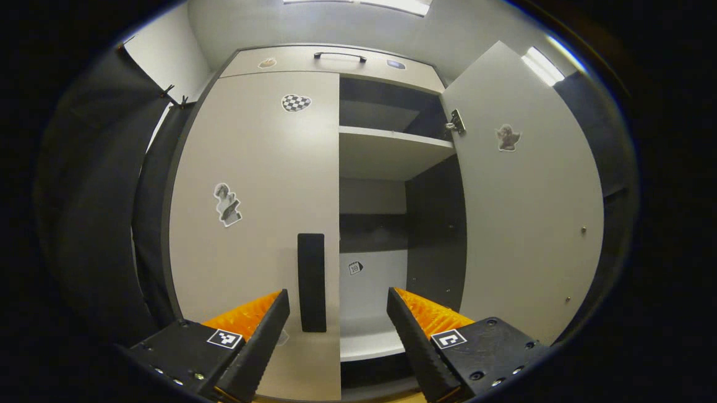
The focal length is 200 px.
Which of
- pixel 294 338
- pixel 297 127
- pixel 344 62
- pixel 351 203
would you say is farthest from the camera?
pixel 351 203

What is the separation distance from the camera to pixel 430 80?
0.367 metres

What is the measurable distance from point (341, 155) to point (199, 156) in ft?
0.867

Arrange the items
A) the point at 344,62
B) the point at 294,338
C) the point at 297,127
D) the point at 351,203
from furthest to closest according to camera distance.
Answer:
the point at 351,203, the point at 344,62, the point at 297,127, the point at 294,338

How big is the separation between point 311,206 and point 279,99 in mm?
205

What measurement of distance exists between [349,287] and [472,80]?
2.113 feet

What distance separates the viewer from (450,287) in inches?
13.96

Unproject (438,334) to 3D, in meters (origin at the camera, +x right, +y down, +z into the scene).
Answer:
(0.039, 0.069, 0.067)

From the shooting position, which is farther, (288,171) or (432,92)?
(432,92)

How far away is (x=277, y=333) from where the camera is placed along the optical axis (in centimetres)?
9.6

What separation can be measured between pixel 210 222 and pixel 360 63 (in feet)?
1.410

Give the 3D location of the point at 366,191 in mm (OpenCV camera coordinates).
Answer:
(24, -32, 571)

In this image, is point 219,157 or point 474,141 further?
point 474,141

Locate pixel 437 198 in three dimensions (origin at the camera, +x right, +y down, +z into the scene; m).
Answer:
(0.183, -0.008, 0.435)

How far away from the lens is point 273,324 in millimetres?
93

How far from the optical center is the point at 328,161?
0.251m

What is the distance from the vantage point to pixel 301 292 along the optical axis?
0.183 m

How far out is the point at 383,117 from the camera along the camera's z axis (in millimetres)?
489

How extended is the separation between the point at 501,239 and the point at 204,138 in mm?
472

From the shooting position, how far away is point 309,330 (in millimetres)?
179

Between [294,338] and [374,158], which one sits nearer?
[294,338]

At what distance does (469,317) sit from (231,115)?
56.6cm

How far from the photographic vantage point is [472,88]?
0.256 meters
